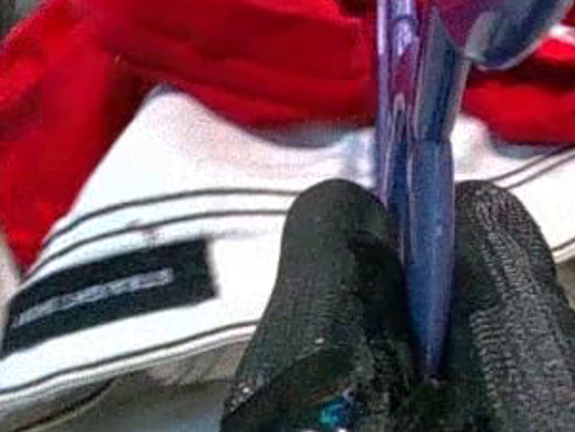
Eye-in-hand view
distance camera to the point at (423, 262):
3.0 inches.
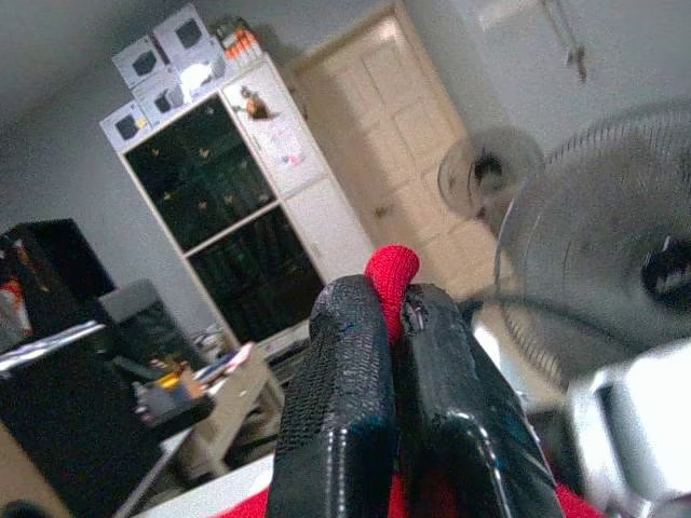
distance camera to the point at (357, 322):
2.8 inches.
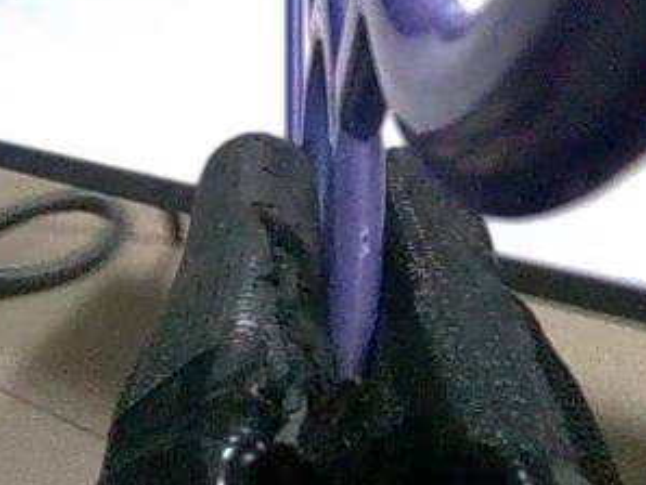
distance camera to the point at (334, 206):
3.0 inches.
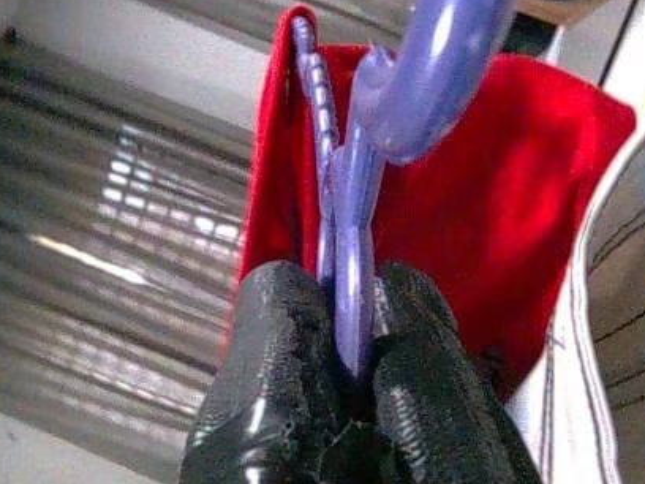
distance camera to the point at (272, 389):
2.5 inches.
